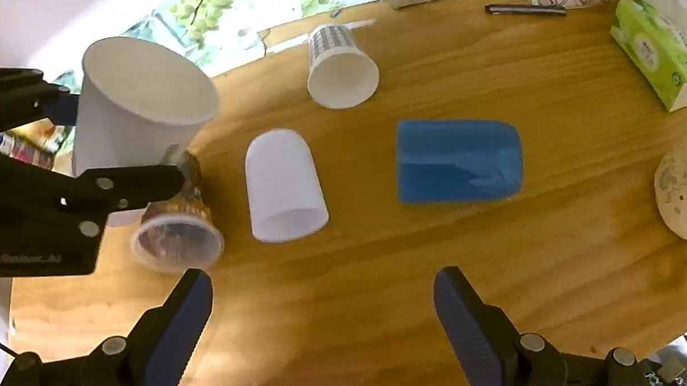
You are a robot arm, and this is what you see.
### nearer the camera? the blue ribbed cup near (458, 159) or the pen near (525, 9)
The blue ribbed cup.

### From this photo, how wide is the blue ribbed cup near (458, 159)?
0.066 m.

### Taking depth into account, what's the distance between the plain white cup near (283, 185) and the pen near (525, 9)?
0.370 m.

